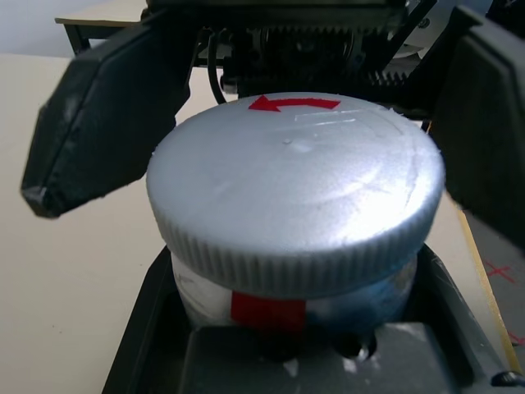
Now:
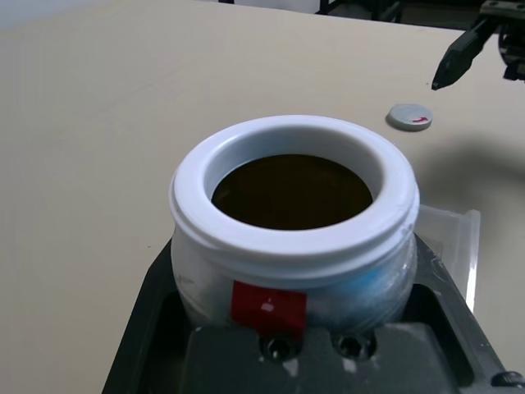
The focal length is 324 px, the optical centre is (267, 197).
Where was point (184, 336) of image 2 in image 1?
on the gripper
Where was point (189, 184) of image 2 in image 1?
moved
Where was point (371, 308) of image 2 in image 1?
on the gripper
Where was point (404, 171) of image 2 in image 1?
moved
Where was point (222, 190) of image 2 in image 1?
moved
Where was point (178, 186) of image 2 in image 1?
moved
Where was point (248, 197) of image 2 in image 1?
moved
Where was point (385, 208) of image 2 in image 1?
moved
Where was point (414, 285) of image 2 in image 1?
on the gripper
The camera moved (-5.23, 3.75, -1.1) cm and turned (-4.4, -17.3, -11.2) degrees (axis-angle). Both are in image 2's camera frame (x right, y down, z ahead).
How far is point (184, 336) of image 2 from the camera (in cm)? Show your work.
Same point in image 1: it moves with the camera, so can't triangulate
Depth by eye ≈ 8.4 cm
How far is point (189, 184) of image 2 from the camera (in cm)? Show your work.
Same point in image 1: it moved, so can't triangulate
Depth by eye ≈ 7.6 cm
